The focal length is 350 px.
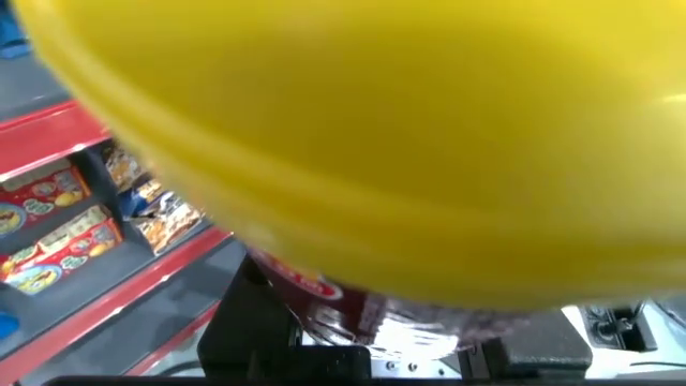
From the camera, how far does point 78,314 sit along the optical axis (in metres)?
0.543

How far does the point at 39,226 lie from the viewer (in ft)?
1.854

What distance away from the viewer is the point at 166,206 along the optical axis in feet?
1.844

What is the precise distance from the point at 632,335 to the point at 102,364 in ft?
3.131

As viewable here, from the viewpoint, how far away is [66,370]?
717mm

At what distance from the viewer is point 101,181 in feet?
1.985

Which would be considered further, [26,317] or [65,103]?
[26,317]

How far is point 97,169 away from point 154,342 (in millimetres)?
437

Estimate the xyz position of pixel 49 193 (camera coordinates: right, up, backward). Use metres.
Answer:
(-0.472, 0.007, -0.557)

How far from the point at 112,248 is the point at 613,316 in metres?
0.770

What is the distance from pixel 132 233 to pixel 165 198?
106 mm

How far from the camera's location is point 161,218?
56.1cm

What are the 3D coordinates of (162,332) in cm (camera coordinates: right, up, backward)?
(-42.4, -31.8, -81.6)

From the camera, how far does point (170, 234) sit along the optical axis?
0.611 m

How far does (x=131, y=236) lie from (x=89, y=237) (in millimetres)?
69

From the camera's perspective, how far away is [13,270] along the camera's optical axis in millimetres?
477

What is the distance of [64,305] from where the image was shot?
535 millimetres

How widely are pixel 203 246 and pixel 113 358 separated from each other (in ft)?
1.106

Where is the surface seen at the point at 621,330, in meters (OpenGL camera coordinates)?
(0.359, -0.172, -0.445)

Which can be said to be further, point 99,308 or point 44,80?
point 99,308

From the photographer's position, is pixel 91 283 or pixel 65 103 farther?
pixel 91 283
